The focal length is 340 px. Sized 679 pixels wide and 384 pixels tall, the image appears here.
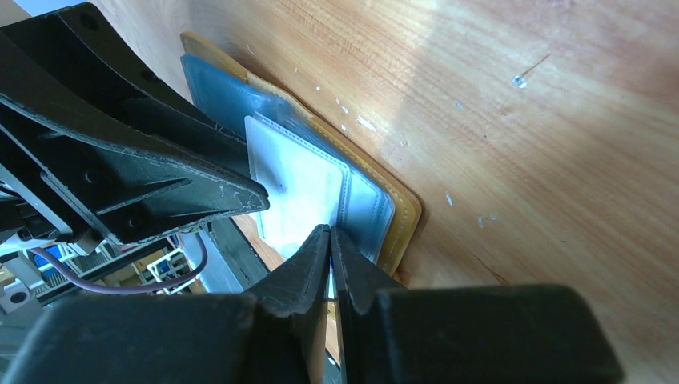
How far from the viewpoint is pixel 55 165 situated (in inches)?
5.67

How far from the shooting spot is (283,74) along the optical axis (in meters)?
0.15

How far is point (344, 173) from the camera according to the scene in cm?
12.8

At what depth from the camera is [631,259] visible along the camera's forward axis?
0.230ft

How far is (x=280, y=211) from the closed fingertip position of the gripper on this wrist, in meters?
0.03

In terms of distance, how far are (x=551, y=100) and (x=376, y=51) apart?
5.0 centimetres

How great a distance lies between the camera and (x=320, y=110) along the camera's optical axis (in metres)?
0.14

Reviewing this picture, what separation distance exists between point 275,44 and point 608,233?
12.8cm

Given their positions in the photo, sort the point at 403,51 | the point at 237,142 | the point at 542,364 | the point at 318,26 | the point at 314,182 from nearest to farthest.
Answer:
the point at 542,364 → the point at 403,51 → the point at 318,26 → the point at 314,182 → the point at 237,142

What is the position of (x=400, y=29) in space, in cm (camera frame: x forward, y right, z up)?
(9.0, 1.7, 4.3)

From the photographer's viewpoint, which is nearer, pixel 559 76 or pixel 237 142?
pixel 559 76

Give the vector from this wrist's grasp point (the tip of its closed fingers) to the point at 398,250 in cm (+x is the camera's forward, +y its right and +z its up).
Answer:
(-2.3, 2.9, -0.4)

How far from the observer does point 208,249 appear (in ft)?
1.63

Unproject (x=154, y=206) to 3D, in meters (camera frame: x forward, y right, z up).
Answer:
(0.173, -0.091, -0.008)

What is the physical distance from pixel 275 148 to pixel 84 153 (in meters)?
0.09

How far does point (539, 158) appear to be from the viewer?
0.250 ft

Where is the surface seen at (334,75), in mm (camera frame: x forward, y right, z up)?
(120, -1, 40)

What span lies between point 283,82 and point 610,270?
0.13 metres

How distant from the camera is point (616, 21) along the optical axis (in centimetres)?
5.7

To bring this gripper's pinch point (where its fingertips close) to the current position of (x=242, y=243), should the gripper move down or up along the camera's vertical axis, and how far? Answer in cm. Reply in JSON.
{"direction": "down", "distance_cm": 3.4}

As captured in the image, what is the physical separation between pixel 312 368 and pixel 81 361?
0.180 feet

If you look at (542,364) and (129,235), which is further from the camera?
(129,235)

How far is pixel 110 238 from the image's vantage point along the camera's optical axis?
0.568ft

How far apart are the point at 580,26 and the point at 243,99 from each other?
0.437 ft

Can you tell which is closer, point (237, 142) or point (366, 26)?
point (366, 26)

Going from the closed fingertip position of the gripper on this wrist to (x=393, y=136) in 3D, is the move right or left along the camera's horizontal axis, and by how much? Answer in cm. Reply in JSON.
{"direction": "right", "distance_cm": 2.4}

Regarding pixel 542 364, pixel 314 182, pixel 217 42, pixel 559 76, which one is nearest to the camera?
pixel 542 364
